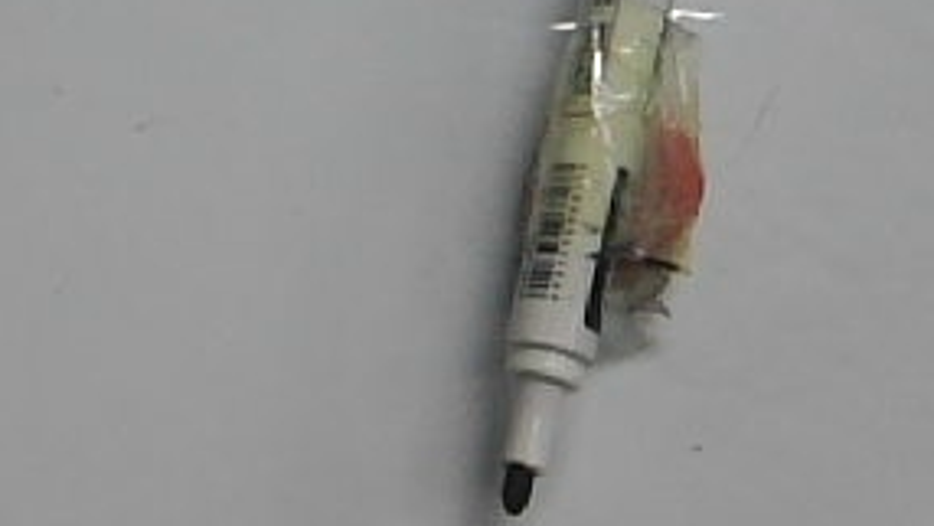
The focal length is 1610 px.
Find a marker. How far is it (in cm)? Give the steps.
Location: (589, 161)
Endpoints: (548, 119), (644, 141)
Size in the image = sqrt((644 - 548)**2 + (141 - 119)**2) = 98 px
Actual size ~ 1.6 cm
Depth = focal length * actual size / size in the image = 1610 * 1.6 / 98 = 26.3 cm
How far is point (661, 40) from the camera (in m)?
0.273
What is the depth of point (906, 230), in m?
0.281
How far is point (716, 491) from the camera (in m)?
0.270
